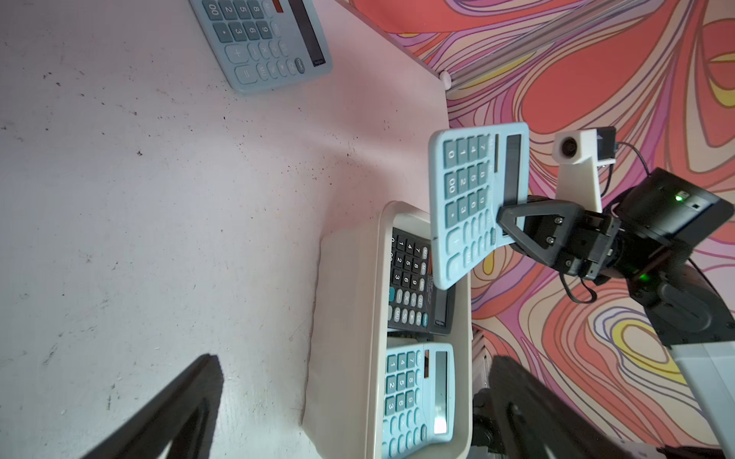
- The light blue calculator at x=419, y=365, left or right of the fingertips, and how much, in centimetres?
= 6.6 to the right
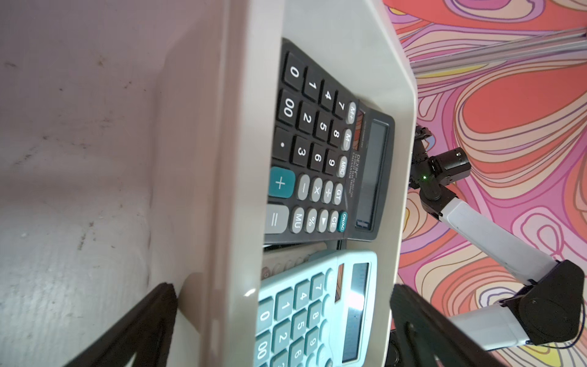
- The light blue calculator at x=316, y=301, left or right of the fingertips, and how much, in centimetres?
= 1.8 to the right
